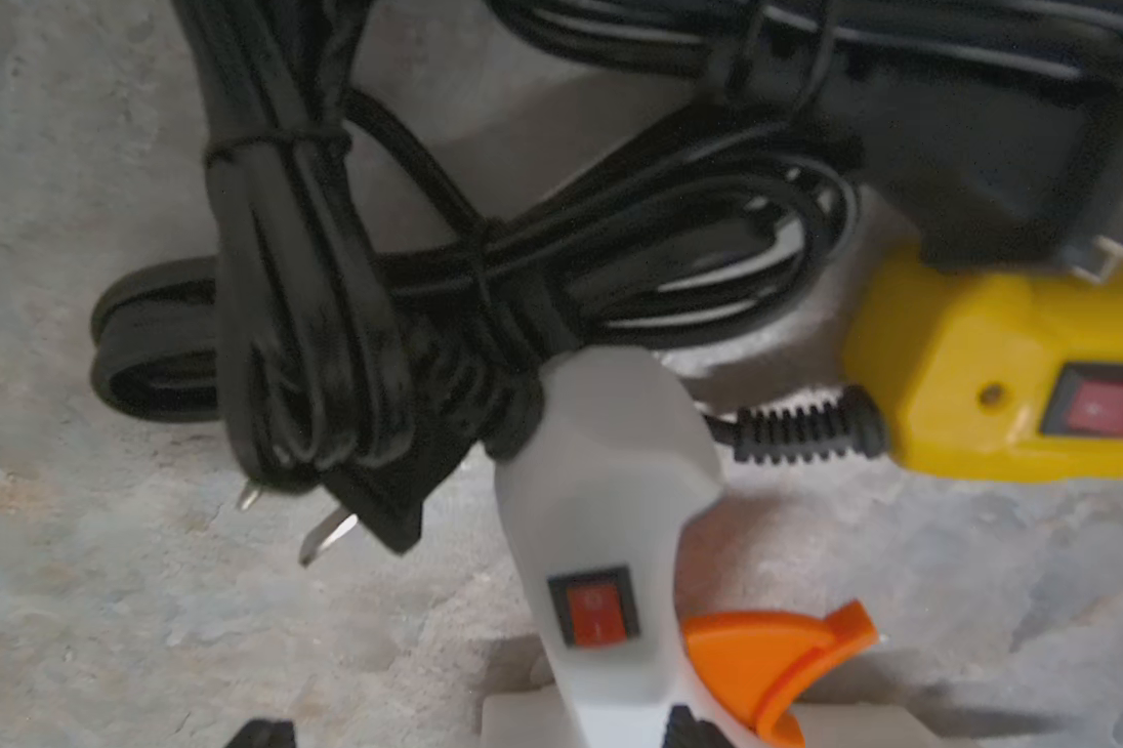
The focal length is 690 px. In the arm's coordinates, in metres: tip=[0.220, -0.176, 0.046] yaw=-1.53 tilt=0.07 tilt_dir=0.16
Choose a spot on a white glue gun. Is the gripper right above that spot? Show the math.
White glue gun: at (599, 522)
Going straight down, the gripper lands at: (484, 555)
Offset right in the image ≈ 0.014 m
Offset up in the image ≈ 0.032 m
Image right, in the arm's axes = (cos(yaw), sin(yaw)) = (cos(-1.53), sin(-1.53)) = (0.041, -0.999)
Image up, in the arm's axes = (-sin(yaw), cos(yaw)) = (0.999, 0.041)
Move = offset right × image right + offset up × image up = 0.014 × (0.041, -0.999) + 0.032 × (0.999, 0.041) = (0.033, -0.013) m
Goal = tip + move = (0.220, -0.176) + (0.033, -0.013) = (0.253, -0.189) m
Length of the move = √(0.033² + (-0.013)²) = 0.035 m
Lined up (within 0.02 m)? 0.035 ≥ 0.02, so no
